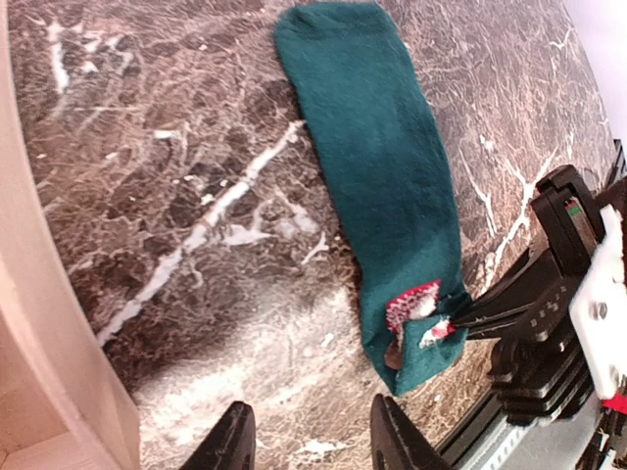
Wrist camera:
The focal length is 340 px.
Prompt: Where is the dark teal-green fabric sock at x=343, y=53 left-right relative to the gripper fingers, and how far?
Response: right by 1.8cm

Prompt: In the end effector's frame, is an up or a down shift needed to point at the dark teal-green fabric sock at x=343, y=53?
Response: up

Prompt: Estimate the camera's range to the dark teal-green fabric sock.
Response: 15.9cm

